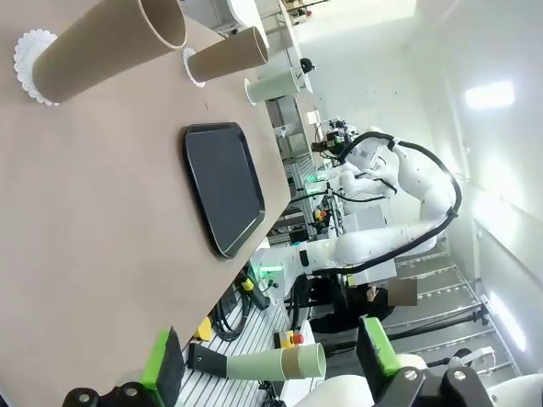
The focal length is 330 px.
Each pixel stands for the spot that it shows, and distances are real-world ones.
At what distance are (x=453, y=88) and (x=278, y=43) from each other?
2.129 metres

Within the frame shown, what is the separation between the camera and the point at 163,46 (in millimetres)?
251

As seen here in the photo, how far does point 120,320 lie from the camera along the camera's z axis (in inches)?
13.08

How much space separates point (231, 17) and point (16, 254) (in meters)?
1.194

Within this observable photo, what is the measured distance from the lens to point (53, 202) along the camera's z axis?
10.99 inches

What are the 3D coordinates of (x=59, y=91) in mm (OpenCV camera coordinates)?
(-216, -116, 278)

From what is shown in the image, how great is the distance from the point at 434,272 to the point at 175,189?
4.669 meters

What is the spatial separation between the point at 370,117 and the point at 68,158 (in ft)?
14.889

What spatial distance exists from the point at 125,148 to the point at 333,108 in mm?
4394

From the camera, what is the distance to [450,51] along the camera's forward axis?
3166 mm

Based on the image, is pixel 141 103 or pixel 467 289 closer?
pixel 141 103

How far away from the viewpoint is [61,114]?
0.987 ft

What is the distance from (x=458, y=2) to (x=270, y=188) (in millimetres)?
3244

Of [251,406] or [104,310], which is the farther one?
[251,406]

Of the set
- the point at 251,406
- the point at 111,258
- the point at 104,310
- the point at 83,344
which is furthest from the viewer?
the point at 251,406

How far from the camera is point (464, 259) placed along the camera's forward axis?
13.724 feet

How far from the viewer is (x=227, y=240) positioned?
63.9 cm

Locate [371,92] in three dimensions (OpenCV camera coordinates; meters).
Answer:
(1.369, -1.535, 4.270)

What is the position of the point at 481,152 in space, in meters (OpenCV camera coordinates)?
(2.376, -0.591, 3.221)

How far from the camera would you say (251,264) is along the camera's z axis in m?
1.138

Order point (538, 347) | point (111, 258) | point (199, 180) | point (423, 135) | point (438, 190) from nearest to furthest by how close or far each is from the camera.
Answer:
point (111, 258) < point (199, 180) < point (438, 190) < point (538, 347) < point (423, 135)

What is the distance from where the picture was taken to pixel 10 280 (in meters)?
0.213

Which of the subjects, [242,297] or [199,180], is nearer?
[199,180]
